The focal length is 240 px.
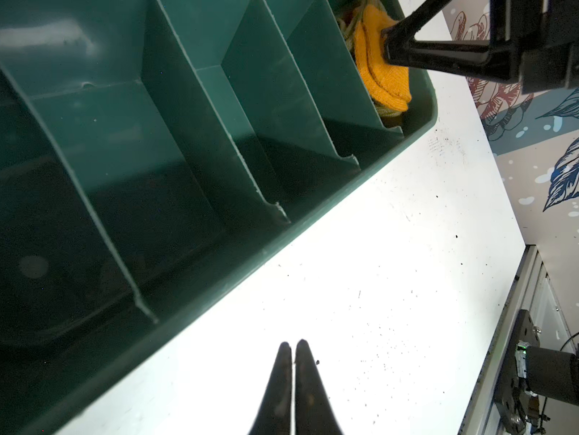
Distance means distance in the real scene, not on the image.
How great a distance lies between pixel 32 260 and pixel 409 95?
253mm

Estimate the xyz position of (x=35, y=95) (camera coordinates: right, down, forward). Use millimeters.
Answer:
(-130, -58, 125)

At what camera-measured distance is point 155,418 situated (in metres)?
0.136

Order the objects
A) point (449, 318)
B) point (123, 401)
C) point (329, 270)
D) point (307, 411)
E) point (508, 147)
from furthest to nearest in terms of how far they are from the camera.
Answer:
1. point (508, 147)
2. point (449, 318)
3. point (329, 270)
4. point (123, 401)
5. point (307, 411)

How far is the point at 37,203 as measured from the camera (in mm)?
121

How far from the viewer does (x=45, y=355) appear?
0.371 ft

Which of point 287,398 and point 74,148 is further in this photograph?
point 74,148

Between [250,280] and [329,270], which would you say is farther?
[329,270]

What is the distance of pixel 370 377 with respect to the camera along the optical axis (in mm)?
225

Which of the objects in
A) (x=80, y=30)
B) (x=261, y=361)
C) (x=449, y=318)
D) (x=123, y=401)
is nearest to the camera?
(x=80, y=30)

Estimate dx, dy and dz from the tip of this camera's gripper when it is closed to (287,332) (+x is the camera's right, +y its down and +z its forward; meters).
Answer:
(-0.002, 0.033, 0.091)

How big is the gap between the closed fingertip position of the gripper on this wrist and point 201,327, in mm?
83

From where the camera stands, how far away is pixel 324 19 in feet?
0.559

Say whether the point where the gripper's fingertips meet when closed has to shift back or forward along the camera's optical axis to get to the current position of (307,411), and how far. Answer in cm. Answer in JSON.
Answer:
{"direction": "back", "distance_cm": 3.3}

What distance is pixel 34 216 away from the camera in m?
0.120

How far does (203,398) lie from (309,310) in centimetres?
9.1

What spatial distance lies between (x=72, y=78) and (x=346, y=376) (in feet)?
0.877

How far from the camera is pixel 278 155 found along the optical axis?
0.185 metres

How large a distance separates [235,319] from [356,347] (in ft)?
0.393

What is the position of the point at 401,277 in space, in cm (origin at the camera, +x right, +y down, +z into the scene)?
(12.6, 6.3, 27.4)

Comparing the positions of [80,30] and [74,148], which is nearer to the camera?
[80,30]

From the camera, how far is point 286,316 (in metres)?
0.188

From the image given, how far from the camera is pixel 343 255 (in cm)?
23.1

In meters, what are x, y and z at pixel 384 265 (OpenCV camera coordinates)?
(0.103, 0.048, 0.261)

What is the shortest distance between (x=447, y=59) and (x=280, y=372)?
0.590 ft

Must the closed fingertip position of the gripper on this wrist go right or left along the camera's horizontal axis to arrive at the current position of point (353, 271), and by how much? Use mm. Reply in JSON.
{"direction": "right", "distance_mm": 61}

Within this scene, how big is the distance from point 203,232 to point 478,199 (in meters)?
0.476
